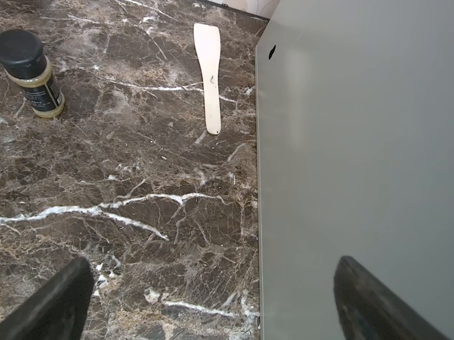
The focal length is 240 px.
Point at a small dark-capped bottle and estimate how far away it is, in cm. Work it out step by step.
Pixel: (16, 45)
Opposite edges: (16, 83), (47, 60)
Size in pixels = √((47 − 16)² + (83 − 60)²) = 39 px
Physical size ≈ 3.7 cm
Distance = focal length × physical size / size in pixels = 240 × 3.7 / 39 = 22.8 cm
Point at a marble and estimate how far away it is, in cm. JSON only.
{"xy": [0, 192], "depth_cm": 27.1}
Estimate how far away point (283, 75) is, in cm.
33.5
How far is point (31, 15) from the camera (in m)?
0.375
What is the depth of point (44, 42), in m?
0.362
